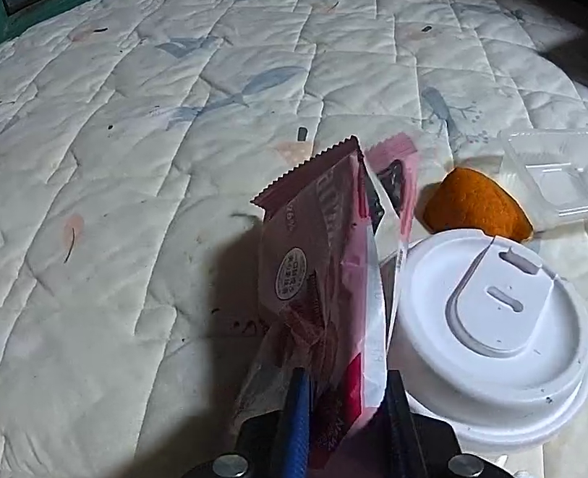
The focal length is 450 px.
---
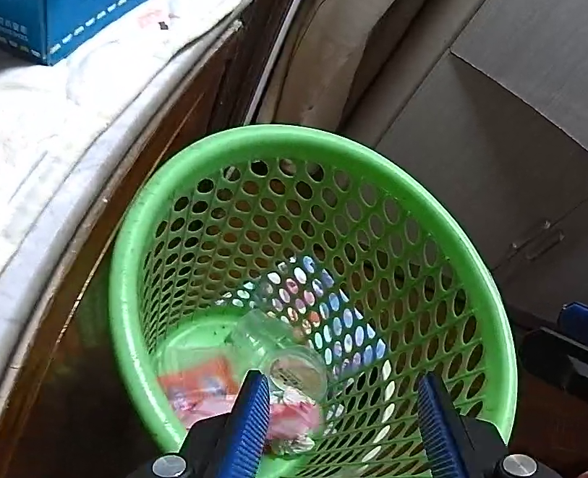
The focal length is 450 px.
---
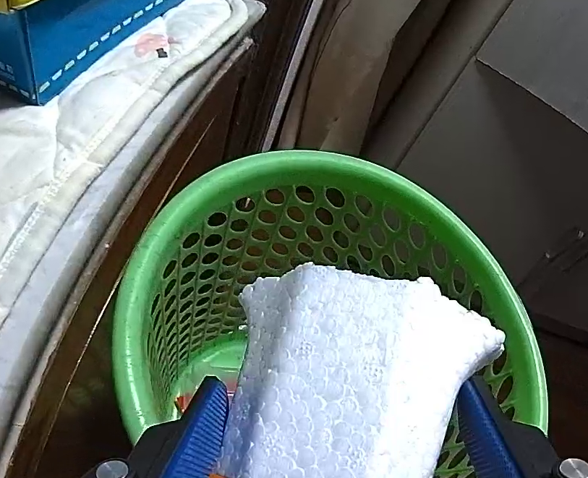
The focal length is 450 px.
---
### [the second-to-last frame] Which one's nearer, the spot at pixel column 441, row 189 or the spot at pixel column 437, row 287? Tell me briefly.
The spot at pixel column 437, row 287.

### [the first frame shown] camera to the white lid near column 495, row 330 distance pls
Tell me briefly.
Its depth is about 13.4cm.

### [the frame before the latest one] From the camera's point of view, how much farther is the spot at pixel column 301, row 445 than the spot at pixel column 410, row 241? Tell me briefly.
Close to 6.0cm.

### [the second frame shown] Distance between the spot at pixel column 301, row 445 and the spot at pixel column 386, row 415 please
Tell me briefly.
It comes to 10.3cm.

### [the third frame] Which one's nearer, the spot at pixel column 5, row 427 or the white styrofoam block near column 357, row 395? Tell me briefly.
The white styrofoam block near column 357, row 395.

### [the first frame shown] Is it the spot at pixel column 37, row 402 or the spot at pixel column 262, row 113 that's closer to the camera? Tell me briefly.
The spot at pixel column 37, row 402, I think.

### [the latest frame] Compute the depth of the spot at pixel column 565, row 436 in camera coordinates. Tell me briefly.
Somewhere near 77.6cm.

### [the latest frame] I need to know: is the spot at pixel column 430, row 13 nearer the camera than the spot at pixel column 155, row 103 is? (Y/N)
N

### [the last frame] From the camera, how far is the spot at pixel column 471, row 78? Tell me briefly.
The depth is 51.2cm.

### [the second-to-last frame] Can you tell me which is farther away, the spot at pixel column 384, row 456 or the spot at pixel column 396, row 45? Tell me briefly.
The spot at pixel column 396, row 45 lies farther out.

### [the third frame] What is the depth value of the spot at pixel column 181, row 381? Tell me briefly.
Estimated at 40.7cm.

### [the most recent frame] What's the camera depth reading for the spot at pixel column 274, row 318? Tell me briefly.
Roughly 11.9cm from the viewpoint.

